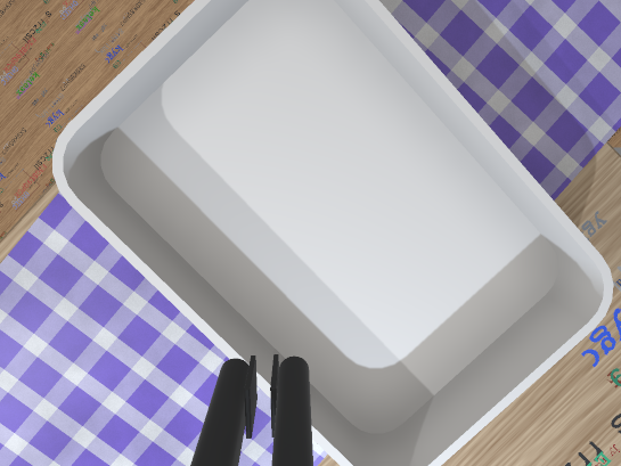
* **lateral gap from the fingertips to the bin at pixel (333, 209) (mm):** 33 right
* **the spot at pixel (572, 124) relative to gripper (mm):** 203 right; 67 up; 207 forward
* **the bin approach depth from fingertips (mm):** 202
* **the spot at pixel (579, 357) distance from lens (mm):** 353
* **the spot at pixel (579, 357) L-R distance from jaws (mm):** 218 right
